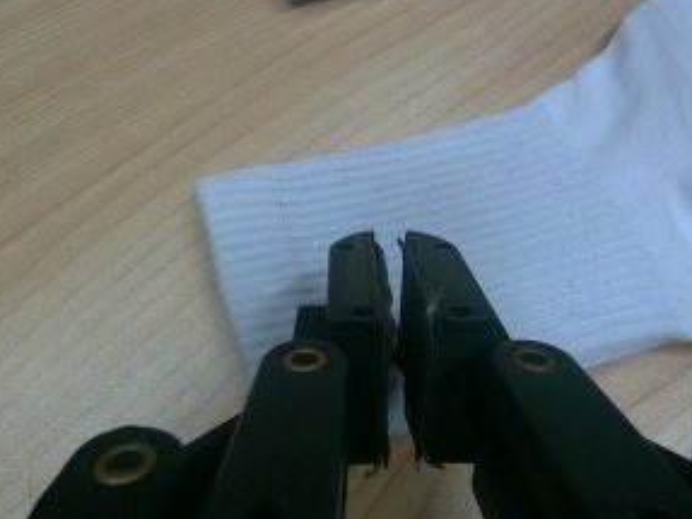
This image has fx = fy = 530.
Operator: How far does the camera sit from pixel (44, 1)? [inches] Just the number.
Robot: 6.7
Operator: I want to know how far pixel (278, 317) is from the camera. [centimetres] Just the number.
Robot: 11.7
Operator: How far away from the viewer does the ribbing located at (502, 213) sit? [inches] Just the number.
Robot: 5.2
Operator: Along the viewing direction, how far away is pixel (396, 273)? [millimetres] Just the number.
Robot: 112
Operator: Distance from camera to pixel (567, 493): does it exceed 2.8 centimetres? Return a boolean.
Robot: true
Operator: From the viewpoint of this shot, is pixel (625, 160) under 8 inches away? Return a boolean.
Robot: true
